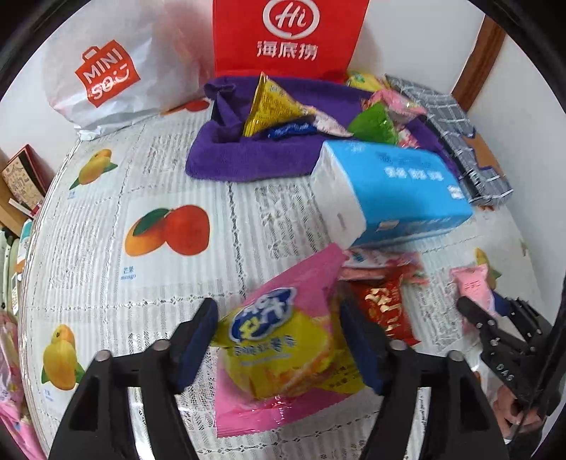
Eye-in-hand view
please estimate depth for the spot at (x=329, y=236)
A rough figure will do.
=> 18 centimeters.
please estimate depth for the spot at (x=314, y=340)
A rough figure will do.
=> 9 centimeters.
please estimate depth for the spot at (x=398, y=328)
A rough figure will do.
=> 13 centimeters.
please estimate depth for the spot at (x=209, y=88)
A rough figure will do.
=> 25 centimeters.
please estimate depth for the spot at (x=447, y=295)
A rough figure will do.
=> 17 centimeters.
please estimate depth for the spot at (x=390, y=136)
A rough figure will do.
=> 22 centimeters.
